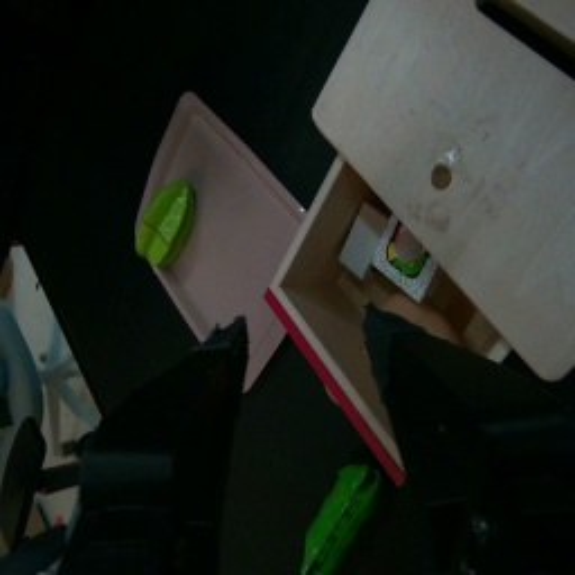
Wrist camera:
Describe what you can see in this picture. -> Between my dark gripper fingers there is an open wooden drawer with a few items inside, next to a pale pink tray holding a green object, with another green object nearby on a dark surface.
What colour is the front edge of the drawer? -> The front edge of the drawer is red.
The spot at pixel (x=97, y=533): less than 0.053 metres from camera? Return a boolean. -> false
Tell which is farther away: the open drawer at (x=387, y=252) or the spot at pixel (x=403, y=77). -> the open drawer at (x=387, y=252)
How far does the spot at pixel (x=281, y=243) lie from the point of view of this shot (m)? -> 0.334 metres
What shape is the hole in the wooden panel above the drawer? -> The hole is round.
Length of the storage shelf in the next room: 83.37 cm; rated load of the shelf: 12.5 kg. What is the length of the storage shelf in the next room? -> The storage shelf is 83.37 cm long.
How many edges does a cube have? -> Twelve edges.
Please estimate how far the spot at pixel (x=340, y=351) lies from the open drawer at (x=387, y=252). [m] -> 0.057 metres
